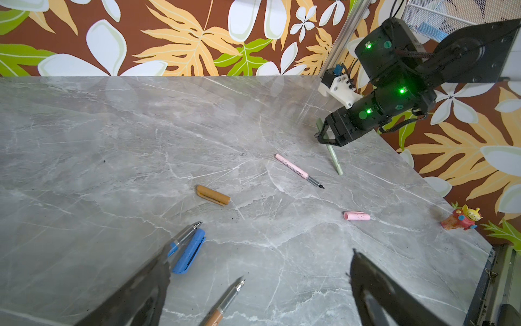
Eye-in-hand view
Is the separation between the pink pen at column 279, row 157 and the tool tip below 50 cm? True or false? True
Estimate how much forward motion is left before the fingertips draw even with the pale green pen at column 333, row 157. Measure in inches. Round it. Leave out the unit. 14
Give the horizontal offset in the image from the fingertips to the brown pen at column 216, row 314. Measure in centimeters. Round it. 5 left
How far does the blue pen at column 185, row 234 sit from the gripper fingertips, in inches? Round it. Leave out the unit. 8
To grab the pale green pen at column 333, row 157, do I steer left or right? right
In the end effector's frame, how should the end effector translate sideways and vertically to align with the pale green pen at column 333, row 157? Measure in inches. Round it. 7 right / 4 down
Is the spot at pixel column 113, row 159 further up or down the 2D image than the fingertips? Up
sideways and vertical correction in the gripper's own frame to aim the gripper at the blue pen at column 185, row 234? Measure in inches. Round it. 4 left / 5 down
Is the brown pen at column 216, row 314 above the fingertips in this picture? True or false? False
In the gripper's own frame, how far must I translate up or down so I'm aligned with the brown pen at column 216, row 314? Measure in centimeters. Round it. 16 down
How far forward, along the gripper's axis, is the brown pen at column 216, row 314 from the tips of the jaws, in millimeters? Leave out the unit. 58
